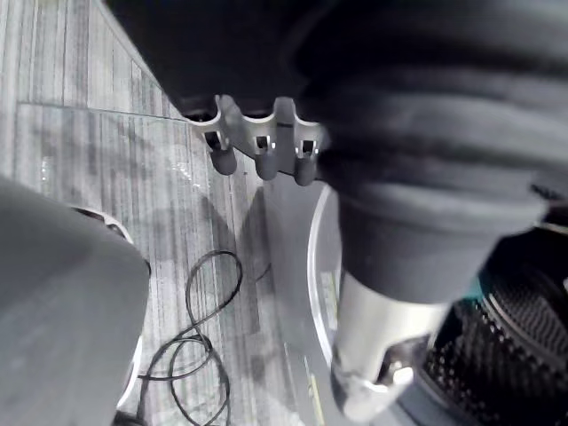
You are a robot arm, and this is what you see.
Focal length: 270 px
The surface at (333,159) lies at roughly 7.0 cm from the camera.
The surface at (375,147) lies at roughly 5.8 cm from the camera.
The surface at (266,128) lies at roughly 12.2 cm from the camera.
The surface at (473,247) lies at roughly 6.5 cm from the camera.
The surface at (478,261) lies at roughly 6.9 cm from the camera.
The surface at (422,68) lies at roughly 4.6 cm from the camera.
